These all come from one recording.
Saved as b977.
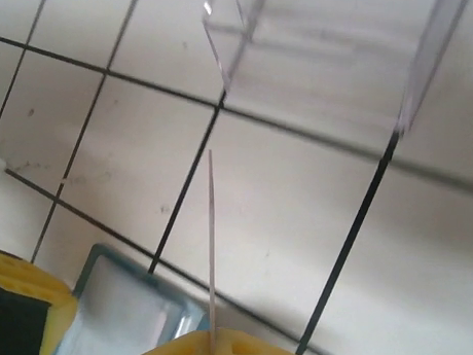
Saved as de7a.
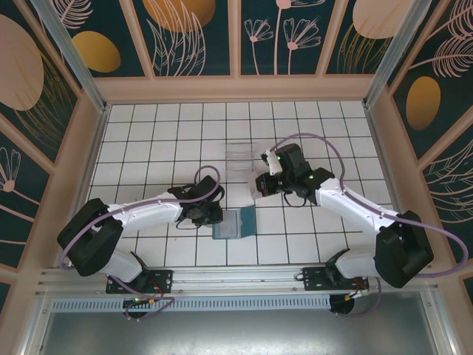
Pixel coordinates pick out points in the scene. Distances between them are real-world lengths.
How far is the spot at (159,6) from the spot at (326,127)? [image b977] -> 14.9 centimetres
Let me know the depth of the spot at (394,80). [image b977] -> 21.0 centimetres
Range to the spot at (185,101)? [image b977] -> 25.9 centimetres
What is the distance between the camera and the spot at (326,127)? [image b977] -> 22.0 centimetres
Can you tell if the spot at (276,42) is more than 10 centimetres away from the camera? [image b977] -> yep
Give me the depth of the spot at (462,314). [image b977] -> 18.0 centimetres
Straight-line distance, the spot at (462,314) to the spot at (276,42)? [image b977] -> 16.7 centimetres
